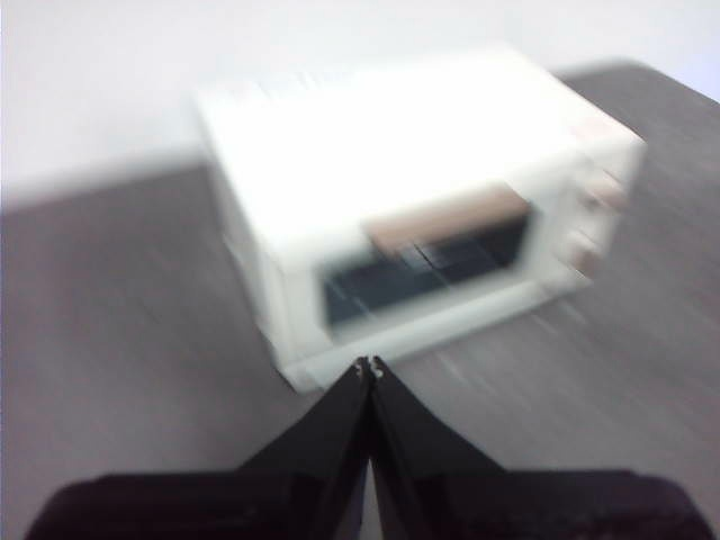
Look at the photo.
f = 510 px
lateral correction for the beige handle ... right
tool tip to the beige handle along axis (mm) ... 295
